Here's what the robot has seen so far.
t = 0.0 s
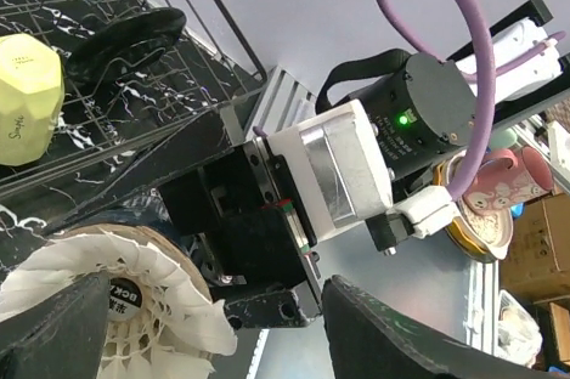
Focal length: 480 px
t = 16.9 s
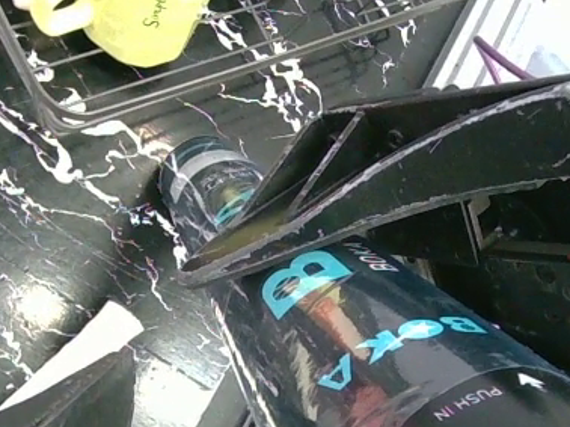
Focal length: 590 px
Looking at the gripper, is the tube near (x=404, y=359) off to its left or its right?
Right
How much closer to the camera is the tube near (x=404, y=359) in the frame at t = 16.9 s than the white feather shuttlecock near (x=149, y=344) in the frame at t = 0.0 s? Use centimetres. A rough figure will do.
5 centimeters
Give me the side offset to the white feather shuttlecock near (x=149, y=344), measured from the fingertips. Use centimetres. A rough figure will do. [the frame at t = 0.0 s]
Left: 2 centimeters
